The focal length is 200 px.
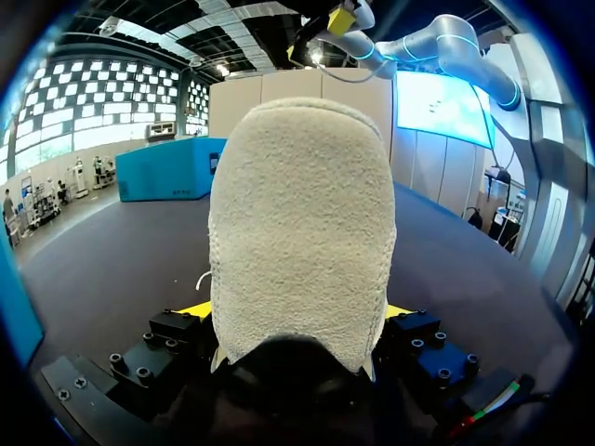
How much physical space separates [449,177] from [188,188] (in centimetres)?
267.9

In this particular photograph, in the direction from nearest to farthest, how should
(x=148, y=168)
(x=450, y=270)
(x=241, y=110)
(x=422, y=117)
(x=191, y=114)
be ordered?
(x=450, y=270)
(x=148, y=168)
(x=422, y=117)
(x=241, y=110)
(x=191, y=114)

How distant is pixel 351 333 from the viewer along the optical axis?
2.10 inches

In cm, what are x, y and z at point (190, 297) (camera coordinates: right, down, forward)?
(-8.9, 5.9, 14.1)

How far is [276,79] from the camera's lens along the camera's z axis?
75.69 inches

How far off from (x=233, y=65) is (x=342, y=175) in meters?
7.032

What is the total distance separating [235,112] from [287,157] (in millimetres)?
2735

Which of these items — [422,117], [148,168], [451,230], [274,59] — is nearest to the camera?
[451,230]

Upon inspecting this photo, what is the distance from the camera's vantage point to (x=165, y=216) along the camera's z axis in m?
0.310

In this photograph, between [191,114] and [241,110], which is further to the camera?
[191,114]

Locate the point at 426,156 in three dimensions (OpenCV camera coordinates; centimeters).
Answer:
(155.8, -85.0, 186.1)

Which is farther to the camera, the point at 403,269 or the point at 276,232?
the point at 403,269

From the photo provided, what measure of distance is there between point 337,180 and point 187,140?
0.421 meters

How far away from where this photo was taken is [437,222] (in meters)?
0.326

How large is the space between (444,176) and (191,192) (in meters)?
2.621

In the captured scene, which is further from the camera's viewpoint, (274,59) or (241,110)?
(274,59)

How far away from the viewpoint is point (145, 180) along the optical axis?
1.249 feet

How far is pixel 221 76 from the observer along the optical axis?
15.165 ft

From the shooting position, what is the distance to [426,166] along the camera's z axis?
6.266ft

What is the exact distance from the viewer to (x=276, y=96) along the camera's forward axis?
6.603ft

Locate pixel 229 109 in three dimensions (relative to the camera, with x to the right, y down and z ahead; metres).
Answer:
(-0.893, -1.590, 2.183)

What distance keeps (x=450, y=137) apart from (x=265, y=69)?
554.7 centimetres

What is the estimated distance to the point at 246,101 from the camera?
2.110 m
